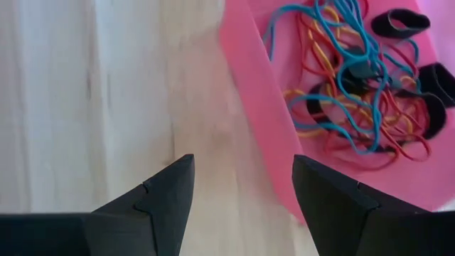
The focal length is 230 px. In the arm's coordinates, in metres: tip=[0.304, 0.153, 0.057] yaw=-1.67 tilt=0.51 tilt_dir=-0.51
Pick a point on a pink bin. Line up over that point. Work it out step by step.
Pink bin: at (419, 182)
Going straight down, the gripper lands at: (221, 161)
Error right in the picture ≈ 0.206 m
Error up in the picture ≈ -0.024 m
Picture right, in the arm's axes = (cos(yaw), sin(yaw)) = (cos(-1.67), sin(-1.67)) = (-0.099, -0.995)
Picture up, in the arm's axes = (-sin(yaw), cos(yaw)) = (0.995, -0.099)
Move = error right · picture right + error up · picture up = 0.206 · (-0.099, -0.995) + (-0.024) · (0.995, -0.099) = (-0.044, -0.203) m
New position = tip + move = (0.304, 0.153) + (-0.044, -0.203) = (0.260, -0.050) m
Distance to move = √((-0.044)² + (-0.203)²) = 0.208 m
Lined up before the move (within 0.02 m)? 0.208 ≥ 0.02, so no
